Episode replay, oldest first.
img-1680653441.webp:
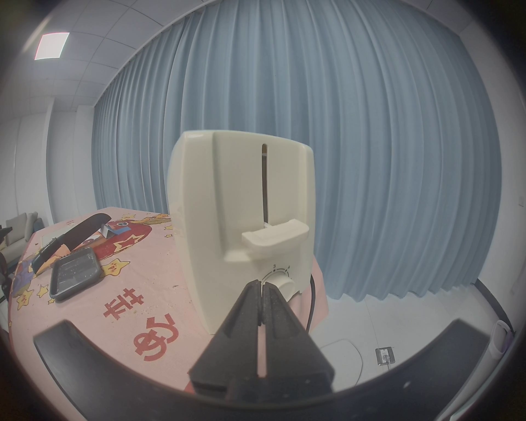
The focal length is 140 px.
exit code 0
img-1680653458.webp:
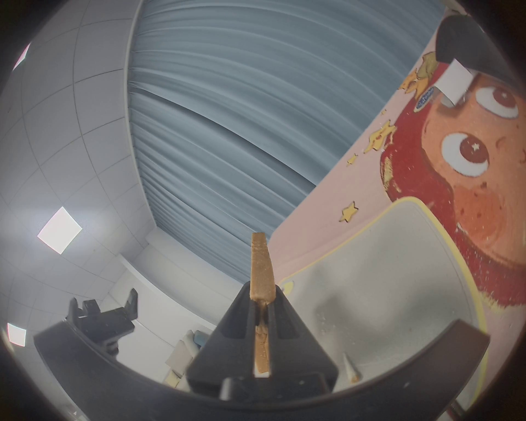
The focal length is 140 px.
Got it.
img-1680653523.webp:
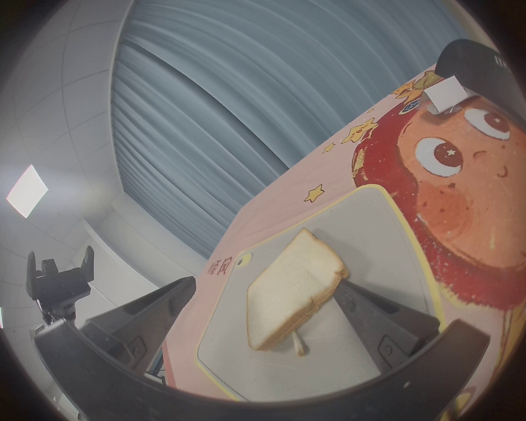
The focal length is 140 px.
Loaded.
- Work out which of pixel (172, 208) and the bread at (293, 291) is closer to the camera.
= bread at (293, 291)
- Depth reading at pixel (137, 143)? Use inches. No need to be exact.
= 51
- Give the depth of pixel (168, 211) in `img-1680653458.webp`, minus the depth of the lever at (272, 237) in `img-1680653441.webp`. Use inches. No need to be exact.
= 86
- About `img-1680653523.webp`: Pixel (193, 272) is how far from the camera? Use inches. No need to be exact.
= 119
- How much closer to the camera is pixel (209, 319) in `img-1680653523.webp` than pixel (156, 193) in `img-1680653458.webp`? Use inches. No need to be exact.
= 73
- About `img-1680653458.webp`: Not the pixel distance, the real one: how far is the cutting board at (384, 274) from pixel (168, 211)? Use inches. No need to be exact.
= 111
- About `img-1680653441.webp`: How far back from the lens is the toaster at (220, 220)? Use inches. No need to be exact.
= 3
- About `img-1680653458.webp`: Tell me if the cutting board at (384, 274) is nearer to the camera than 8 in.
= Yes
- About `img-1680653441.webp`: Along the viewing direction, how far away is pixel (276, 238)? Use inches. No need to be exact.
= 4
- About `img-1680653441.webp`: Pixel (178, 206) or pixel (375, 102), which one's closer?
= pixel (178, 206)
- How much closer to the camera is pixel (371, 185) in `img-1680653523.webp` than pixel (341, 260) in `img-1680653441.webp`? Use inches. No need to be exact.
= 29
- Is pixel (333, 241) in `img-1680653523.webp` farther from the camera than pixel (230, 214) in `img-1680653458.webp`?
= No
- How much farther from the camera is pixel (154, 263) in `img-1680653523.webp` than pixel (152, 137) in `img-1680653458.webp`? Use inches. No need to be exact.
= 54
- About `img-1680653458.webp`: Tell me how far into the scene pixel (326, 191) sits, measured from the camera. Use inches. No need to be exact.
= 13
